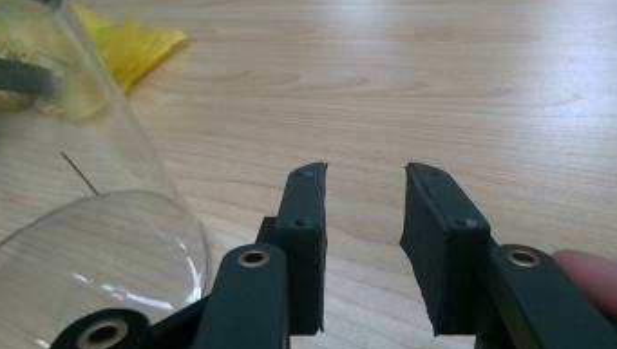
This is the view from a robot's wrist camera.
Prompt: Work out how far the point at (294, 129) is from the camera's viewpoint. A rough figure will do.
Response: approximately 9 inches

Prompt: The point at (127, 239) and the point at (304, 93): which of them is farther from the lens?
Response: the point at (304, 93)

Prompt: Estimate the real-world distance between the point at (250, 297) and the point at (294, 129). A rough figure will do.
Response: approximately 7 inches

Prompt: Out of the point at (498, 73) and the point at (250, 297), which is closer in?
Response: the point at (250, 297)

